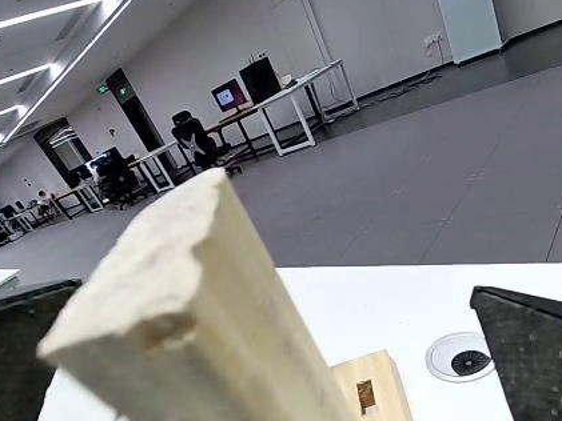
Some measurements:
distance camera the surface at (248, 239)
I need it in millimeters.
Answer: 89mm.
How far do you reckon the surface at (88, 336) is from the surface at (140, 312), in millimeters?
Answer: 11mm.
Give the depth of the surface at (130, 396) relative to the camera. I need it in millimeters.
Answer: 73mm.
